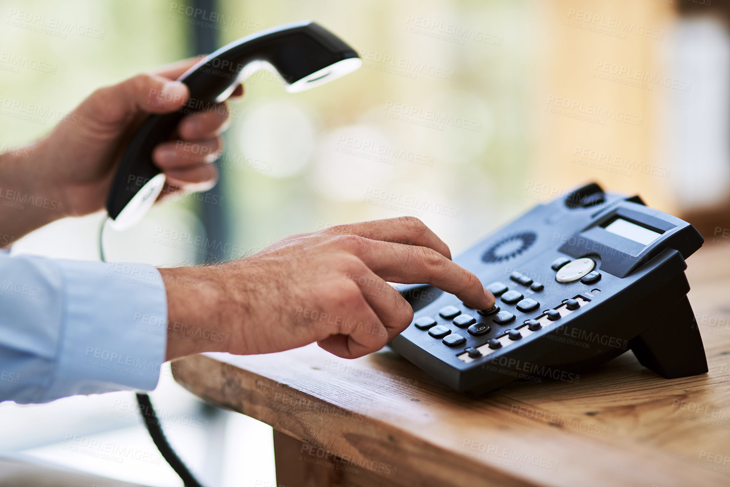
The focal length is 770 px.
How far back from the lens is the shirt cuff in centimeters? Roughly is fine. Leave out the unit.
49
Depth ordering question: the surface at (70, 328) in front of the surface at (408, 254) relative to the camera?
yes
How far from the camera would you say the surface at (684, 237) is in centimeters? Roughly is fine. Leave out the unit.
53
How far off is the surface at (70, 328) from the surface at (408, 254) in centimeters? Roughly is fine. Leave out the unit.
23
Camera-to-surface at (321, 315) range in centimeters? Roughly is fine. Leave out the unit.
52
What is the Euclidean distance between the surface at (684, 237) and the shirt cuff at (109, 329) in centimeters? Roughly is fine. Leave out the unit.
39
